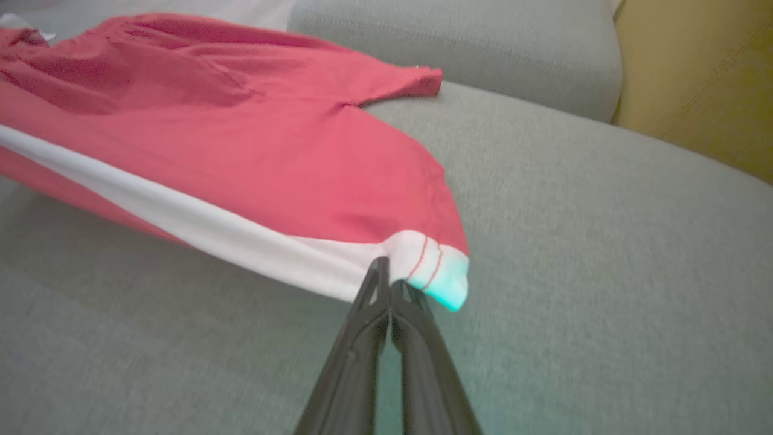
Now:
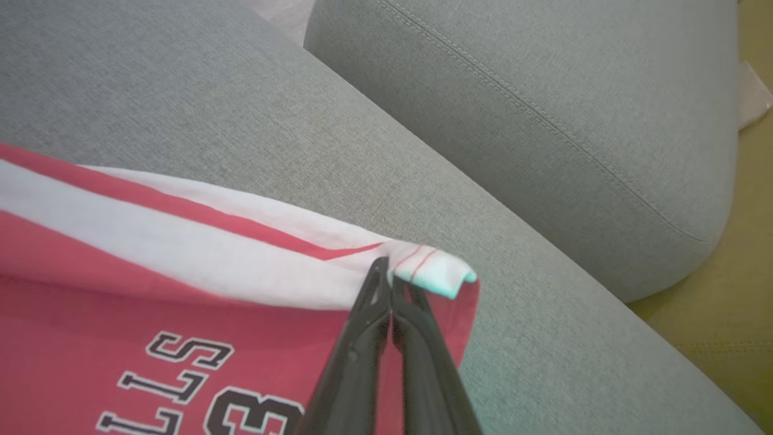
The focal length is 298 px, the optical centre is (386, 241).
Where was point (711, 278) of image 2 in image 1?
[631, 98]
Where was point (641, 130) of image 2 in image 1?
[524, 23]
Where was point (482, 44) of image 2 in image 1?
[399, 16]
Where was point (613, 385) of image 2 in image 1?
[539, 123]
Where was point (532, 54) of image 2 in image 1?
[433, 9]
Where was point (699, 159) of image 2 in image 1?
[578, 27]
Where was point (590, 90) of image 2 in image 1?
[479, 14]
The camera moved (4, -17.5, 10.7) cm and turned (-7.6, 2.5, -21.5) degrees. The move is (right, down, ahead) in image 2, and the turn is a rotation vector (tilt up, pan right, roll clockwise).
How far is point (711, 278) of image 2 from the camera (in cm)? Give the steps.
Same point in image 1: (631, 98)
Lens distortion: too large to triangulate
Estimated depth ≈ 33.9 cm
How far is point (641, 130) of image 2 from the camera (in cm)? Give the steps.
Same point in image 1: (524, 23)
Lens distortion: too large to triangulate
Estimated depth ≈ 30.6 cm
